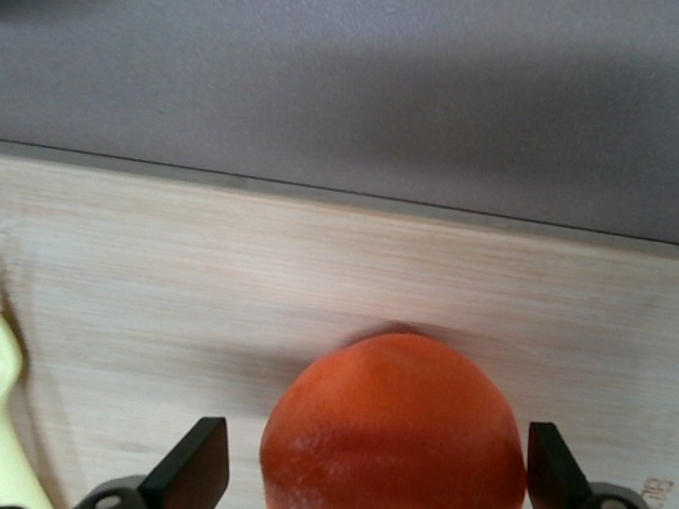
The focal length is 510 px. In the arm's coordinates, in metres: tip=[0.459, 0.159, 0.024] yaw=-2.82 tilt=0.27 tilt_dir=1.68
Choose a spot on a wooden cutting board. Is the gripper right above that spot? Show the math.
Wooden cutting board: pixel (176, 293)
Going straight down, the gripper lands at: (387, 395)
Gap right in the image ≈ -0.066 m
Gap up in the image ≈ 0.048 m
Image right, in the arm's axes = (cos(yaw), sin(yaw)) = (cos(-2.82), sin(-2.82)) = (-0.949, -0.316)
Image up, in the arm's axes = (-sin(yaw), cos(yaw)) = (0.316, -0.949)
Move = gap right · image right + gap up · image up = -0.066 · (-0.949, -0.316) + 0.048 · (0.316, -0.949) = (0.078, -0.025) m
Goal = tip + move = (0.459, 0.159) + (0.078, -0.025) = (0.537, 0.134) m
Distance to move = √(0.078² + (-0.025)²) = 0.082 m
Lined up (within 0.02 m)? 0.082 ≥ 0.02, so no
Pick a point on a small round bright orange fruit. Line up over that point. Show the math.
Small round bright orange fruit: pixel (394, 458)
Going straight down, the gripper lands at: (387, 395)
Gap right in the image ≈ 0.008 m
Gap up in the image ≈ 0.028 m (measured in the arm's xy plane; from this camera angle, the point appears below the landing spot)
Image right, in the arm's axes = (cos(yaw), sin(yaw)) = (cos(-2.82), sin(-2.82)) = (-0.949, -0.316)
Image up, in the arm's axes = (-sin(yaw), cos(yaw)) = (0.316, -0.949)
Move = gap right · image right + gap up · image up = 0.008 · (-0.949, -0.316) + 0.028 · (0.316, -0.949) = (0.001, -0.029) m
Goal = tip + move = (0.459, 0.159) + (0.001, -0.029) = (0.460, 0.130) m
Distance to move = √(0.001² + (-0.029)²) = 0.029 m
Lined up before the move (within 0.02 m)? 0.029 ≥ 0.02, so no
